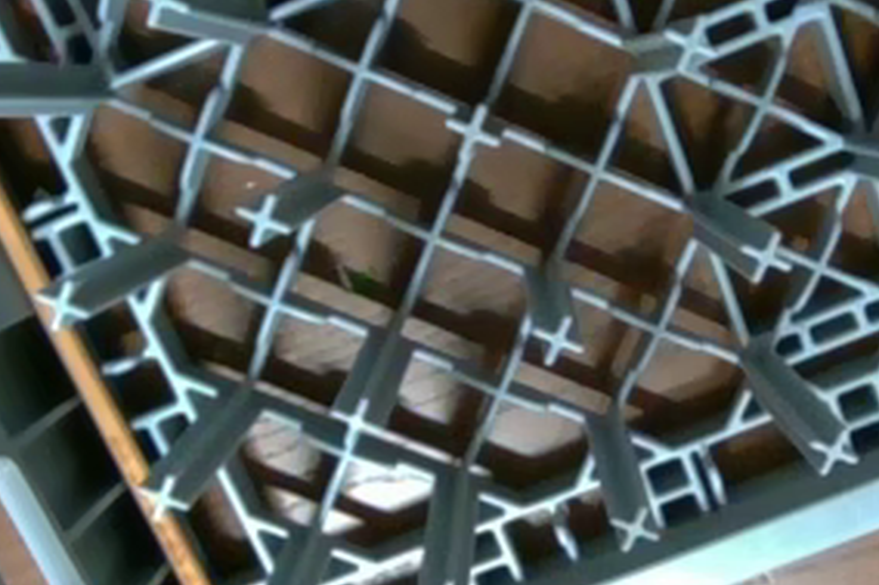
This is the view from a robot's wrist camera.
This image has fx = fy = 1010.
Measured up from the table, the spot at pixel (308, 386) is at 0.0 cm.
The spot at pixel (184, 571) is 1.8 cm above the table.
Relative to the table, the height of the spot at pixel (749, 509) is 1.9 cm.
